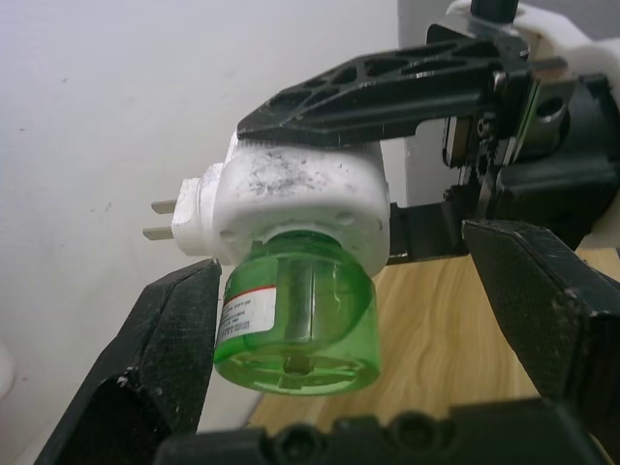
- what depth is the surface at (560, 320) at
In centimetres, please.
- Approx. 6.4 centimetres.
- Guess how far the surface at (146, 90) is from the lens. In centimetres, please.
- Approx. 24.7 centimetres.
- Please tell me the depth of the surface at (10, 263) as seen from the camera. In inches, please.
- Approx. 7.5 inches.
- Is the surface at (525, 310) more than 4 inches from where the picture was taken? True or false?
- False.
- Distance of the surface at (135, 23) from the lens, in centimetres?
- Approx. 23.3 centimetres.
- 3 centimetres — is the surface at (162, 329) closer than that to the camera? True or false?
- False.
